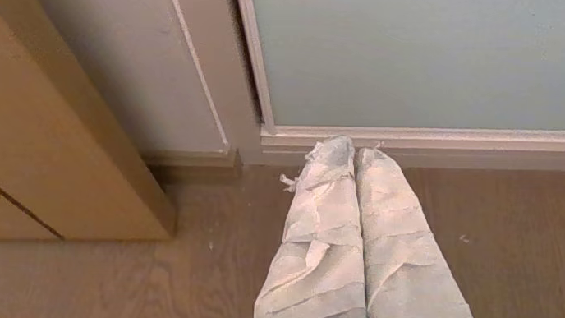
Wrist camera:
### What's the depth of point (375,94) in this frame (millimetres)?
~647 millimetres

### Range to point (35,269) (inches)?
~28.5 inches

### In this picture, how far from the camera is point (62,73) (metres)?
~0.422 metres

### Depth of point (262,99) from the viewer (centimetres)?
~65.5 centimetres

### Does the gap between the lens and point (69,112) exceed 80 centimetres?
no

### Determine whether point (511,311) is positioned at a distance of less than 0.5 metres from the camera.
no

